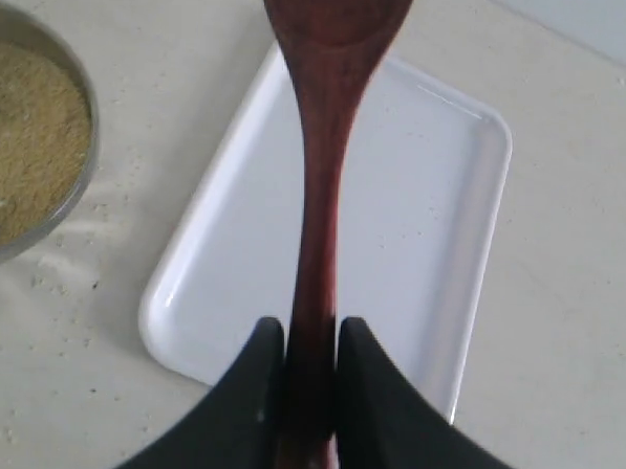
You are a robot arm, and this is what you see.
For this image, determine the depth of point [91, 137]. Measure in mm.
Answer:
approx. 250 millimetres
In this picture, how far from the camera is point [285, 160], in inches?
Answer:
approx. 13.7 inches
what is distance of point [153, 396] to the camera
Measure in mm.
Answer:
approx. 286 millimetres
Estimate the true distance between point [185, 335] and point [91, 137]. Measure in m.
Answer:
approx. 0.120 metres
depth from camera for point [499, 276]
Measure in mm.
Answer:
approx. 365 millimetres
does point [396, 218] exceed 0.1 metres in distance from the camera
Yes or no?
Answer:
yes
